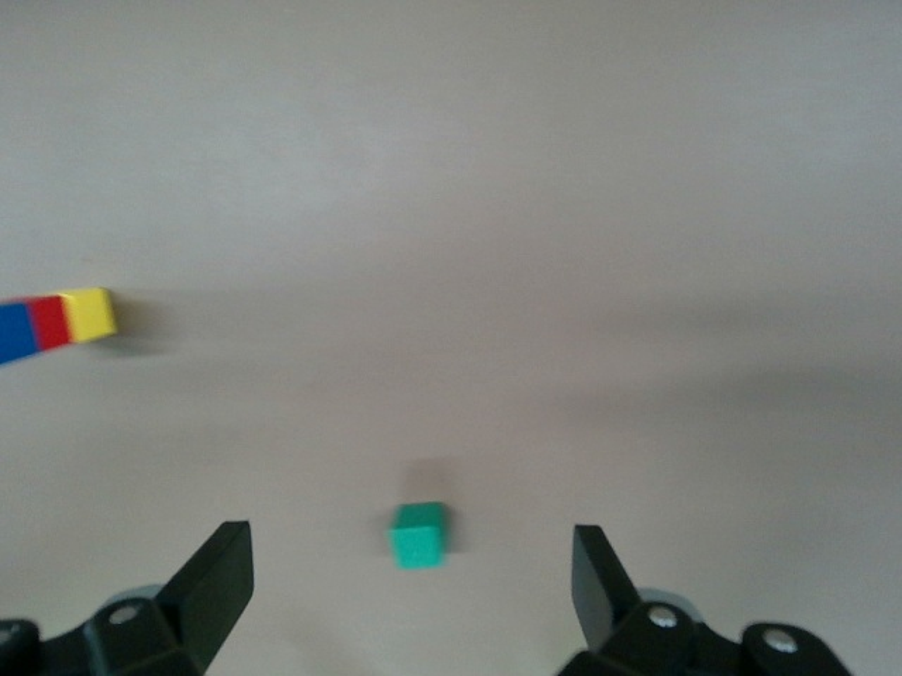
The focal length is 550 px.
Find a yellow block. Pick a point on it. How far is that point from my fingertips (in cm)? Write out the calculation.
Where the fingertips would meet: at (418, 538), depth ≈ 16.4 cm
Yellow block: at (89, 309), depth ≈ 55.5 cm
Ahead = object depth - fingertip depth = 55.5 - 16.4 = 39.1 cm
Right of the fingertips ≈ -36.4 cm
Down from the fingertips ≈ -9.2 cm
Total distance = √(ahead² + right² + down²) = √(39.1² + (-36.4)² + (-9.2)²) = 54.2 cm
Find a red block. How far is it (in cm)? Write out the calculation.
Position in the image: (45, 310)
Edge pixels: (42, 297), (56, 347)
Size in the image = √((56 - 42)² + (347 - 297)²) = 52 px
True size ≈ 4.8 cm
Depth = focal length × true size / size in the image = 550 × 4.8 / 52 = 50.8 cm
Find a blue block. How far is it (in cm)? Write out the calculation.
Position in the image: (17, 334)
Edge pixels: (19, 303), (19, 358)
Size in the image = 358 - 303 = 55 px
True size ≈ 4.9 cm
Depth = focal length × true size / size in the image = 550 × 4.9 / 55 = 49.0 cm
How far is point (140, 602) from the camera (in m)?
0.12
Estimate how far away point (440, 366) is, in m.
0.56
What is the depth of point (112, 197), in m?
0.56
